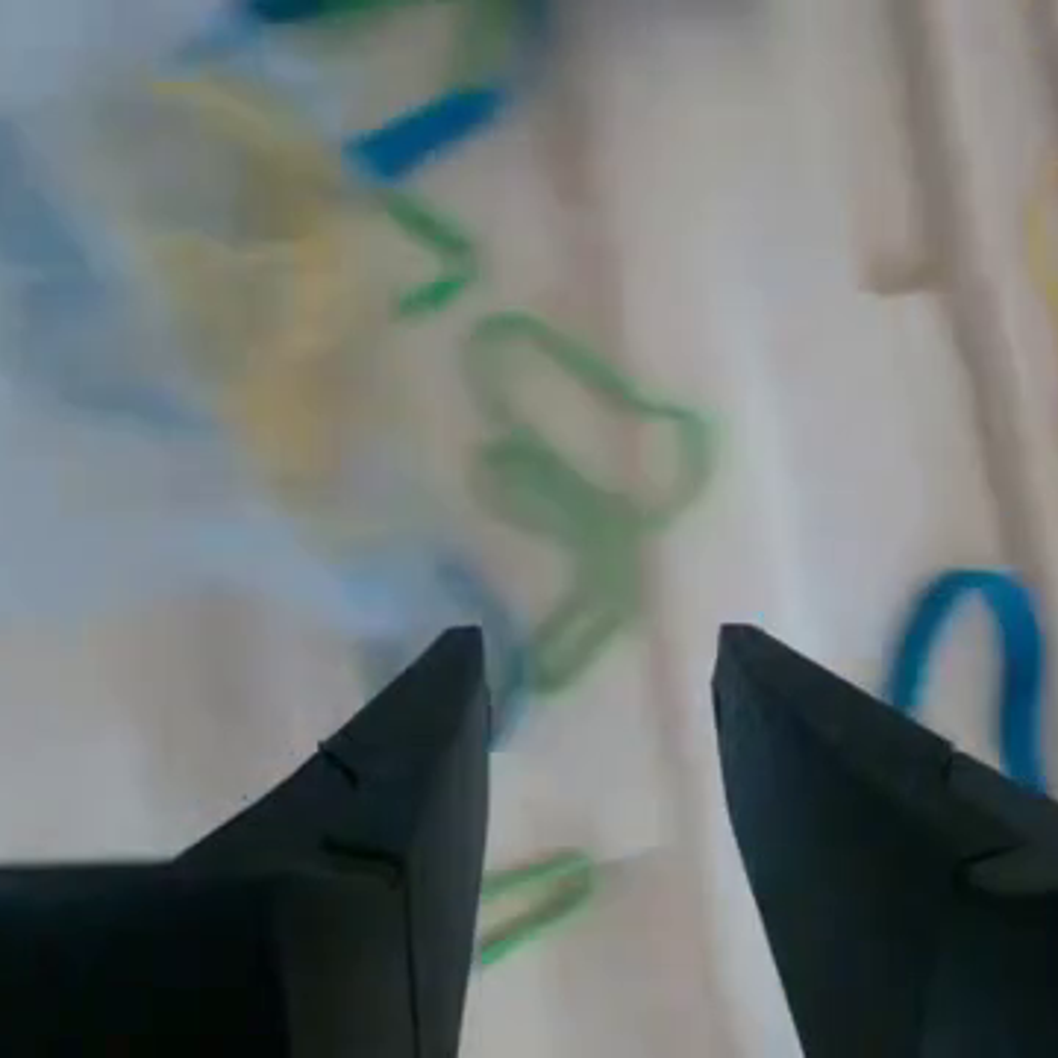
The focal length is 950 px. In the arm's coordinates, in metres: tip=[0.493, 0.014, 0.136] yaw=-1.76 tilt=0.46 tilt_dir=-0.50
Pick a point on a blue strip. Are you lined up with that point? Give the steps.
Blue strip: at (962, 583)
Going straight down, the gripper lands at: (482, 636)
Offset right in the image ~ 0.141 m
Offset up in the image ~ 0.016 m
Image right, in the arm's axes = (cos(yaw), sin(yaw)) = (cos(-1.76), sin(-1.76)) = (-0.188, -0.982)
Image up, in the arm's axes = (-sin(yaw), cos(yaw)) = (0.982, -0.188)
Move = offset right * image right + offset up * image up = 0.141 * (-0.188, -0.982) + 0.016 * (0.982, -0.188) = (-0.011, -0.141) m
Goal = tip + move = (0.493, 0.014) + (-0.011, -0.141) = (0.482, -0.127) m
Length of the move = sqrt((-0.011)**2 + (-0.141)**2) = 0.141 m
Lined up (within 0.02 m)? 0.141 >= 0.02, so no
